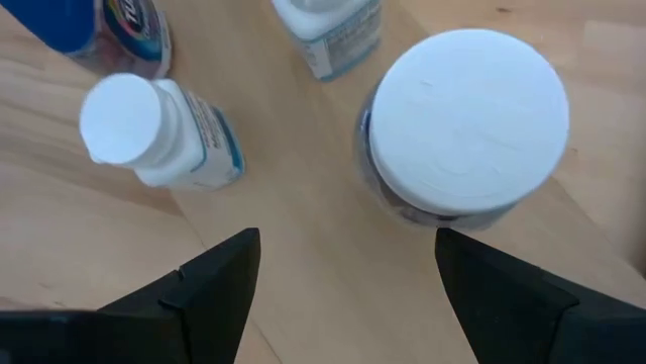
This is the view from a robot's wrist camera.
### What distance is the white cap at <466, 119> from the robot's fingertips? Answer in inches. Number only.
2.0

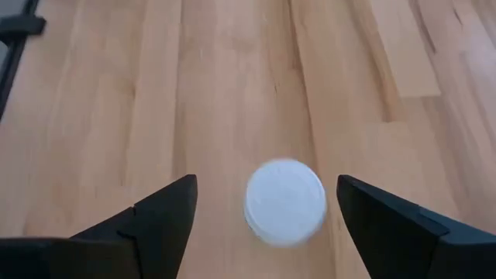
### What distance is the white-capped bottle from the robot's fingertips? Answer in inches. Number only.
1.2

